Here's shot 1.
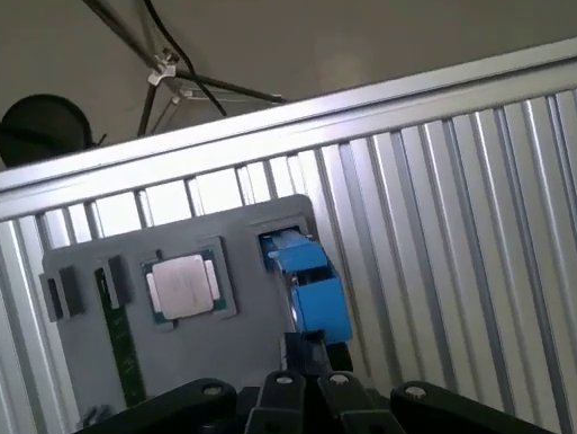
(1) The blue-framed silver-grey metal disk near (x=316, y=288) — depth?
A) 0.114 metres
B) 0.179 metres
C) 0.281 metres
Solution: B) 0.179 metres
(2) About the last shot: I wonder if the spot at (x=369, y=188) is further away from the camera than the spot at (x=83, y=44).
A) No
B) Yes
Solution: A) No
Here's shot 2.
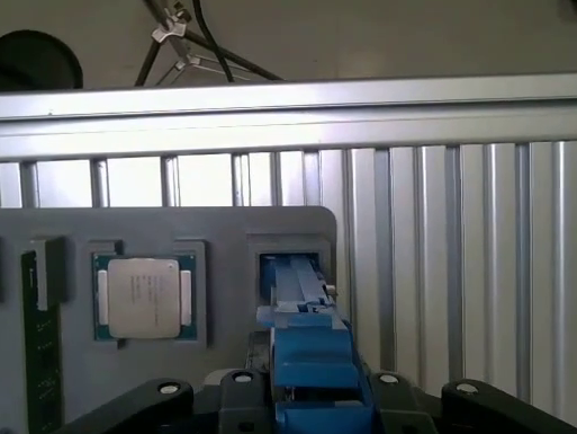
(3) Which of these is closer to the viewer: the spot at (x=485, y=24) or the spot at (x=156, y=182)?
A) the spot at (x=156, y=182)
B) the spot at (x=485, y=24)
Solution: A) the spot at (x=156, y=182)
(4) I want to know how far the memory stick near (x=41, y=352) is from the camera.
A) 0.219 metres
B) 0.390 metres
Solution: A) 0.219 metres
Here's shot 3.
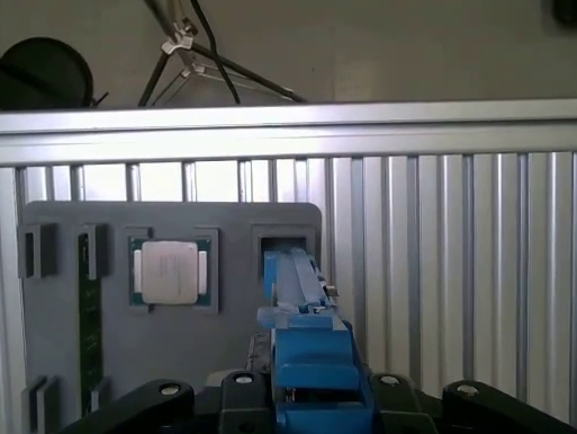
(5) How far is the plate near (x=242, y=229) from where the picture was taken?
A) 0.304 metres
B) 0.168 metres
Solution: A) 0.304 metres
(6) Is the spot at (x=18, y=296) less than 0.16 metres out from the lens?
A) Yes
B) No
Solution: B) No
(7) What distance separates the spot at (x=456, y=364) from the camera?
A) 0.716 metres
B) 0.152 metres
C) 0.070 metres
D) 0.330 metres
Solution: D) 0.330 metres
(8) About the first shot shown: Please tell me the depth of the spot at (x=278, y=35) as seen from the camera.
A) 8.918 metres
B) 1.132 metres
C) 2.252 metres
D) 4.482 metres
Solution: B) 1.132 metres
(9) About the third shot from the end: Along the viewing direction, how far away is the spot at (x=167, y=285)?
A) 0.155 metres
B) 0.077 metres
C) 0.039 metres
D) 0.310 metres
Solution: D) 0.310 metres
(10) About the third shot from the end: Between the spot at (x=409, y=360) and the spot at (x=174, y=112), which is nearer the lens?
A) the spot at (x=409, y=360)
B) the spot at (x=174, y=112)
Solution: A) the spot at (x=409, y=360)
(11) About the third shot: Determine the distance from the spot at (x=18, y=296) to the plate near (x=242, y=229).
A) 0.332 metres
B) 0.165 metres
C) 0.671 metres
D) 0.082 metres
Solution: B) 0.165 metres
